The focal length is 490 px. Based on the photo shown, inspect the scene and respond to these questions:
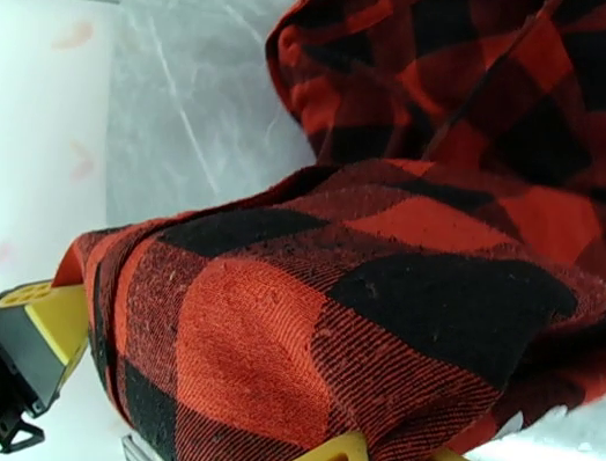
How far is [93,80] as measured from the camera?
26.47 inches

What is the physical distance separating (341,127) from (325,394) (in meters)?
0.206

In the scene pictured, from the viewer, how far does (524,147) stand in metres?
0.204

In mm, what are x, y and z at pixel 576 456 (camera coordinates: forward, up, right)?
(205, -122, 138)

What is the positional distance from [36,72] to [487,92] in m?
0.654

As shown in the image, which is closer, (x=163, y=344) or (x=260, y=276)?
(x=260, y=276)

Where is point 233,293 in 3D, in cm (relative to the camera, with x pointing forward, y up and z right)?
(11.3, -1.5, -1.7)

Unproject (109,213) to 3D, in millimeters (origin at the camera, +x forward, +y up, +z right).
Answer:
(659, 21, -280)

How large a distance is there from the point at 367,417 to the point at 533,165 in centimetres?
16.5

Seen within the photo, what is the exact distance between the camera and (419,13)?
0.248 m

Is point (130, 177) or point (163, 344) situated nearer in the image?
point (163, 344)

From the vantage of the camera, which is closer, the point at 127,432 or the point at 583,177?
the point at 583,177

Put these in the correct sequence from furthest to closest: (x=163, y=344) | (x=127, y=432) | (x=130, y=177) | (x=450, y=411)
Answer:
1. (x=127, y=432)
2. (x=130, y=177)
3. (x=163, y=344)
4. (x=450, y=411)

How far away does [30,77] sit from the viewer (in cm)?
60.4

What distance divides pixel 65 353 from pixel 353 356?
18.7cm

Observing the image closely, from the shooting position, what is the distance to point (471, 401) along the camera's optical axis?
0.075 m

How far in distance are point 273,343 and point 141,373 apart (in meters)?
0.062

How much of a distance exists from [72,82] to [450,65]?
616 millimetres

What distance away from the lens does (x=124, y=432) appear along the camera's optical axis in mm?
744

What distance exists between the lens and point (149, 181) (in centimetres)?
54.2

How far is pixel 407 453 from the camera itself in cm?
7.3

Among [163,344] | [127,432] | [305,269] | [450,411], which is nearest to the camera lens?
[450,411]

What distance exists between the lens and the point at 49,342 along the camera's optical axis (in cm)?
21.2
